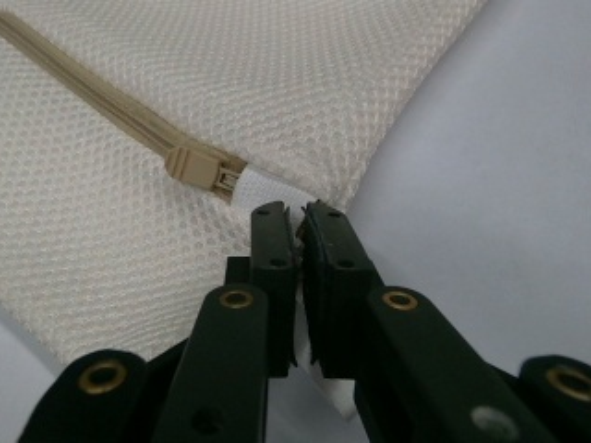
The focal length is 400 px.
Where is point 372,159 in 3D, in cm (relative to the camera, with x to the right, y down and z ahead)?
(2.3, -1.9, 12.6)

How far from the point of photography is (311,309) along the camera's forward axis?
8.7 cm

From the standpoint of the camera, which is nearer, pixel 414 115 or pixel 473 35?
pixel 414 115

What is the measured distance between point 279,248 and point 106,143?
0.284ft

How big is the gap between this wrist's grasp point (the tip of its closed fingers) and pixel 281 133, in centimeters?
3.3

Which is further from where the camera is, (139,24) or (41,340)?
(139,24)

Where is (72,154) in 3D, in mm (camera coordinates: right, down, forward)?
(-78, -24, 133)

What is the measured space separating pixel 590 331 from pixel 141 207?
0.129m

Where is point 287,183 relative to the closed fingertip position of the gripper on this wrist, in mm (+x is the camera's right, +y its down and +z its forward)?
(-1, -17, 2)

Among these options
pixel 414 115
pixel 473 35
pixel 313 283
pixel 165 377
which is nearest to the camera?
pixel 165 377

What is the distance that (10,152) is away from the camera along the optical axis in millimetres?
134

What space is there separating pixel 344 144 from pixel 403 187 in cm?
3.0

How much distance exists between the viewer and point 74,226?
117 mm

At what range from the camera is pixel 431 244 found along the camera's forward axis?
0.123 m

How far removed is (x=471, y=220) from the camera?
0.127m

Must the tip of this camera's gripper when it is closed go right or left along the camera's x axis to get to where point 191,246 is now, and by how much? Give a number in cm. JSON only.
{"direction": "left", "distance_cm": 2.8}

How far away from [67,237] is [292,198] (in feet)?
0.223

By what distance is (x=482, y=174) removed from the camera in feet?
0.439

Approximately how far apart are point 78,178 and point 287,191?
0.235 ft

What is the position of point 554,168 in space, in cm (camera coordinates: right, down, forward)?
(8.2, -1.7, 13.5)

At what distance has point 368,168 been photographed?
4.89 inches

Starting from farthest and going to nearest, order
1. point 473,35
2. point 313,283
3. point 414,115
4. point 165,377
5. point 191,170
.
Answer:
point 473,35, point 414,115, point 191,170, point 313,283, point 165,377

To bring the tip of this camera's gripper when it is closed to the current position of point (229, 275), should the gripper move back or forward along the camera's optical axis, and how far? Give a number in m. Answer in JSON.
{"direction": "back", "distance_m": 0.025}

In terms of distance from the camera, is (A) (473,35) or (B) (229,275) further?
(A) (473,35)

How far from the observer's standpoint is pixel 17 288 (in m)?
0.104

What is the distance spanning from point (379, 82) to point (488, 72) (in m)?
0.052

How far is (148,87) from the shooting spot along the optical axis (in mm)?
137
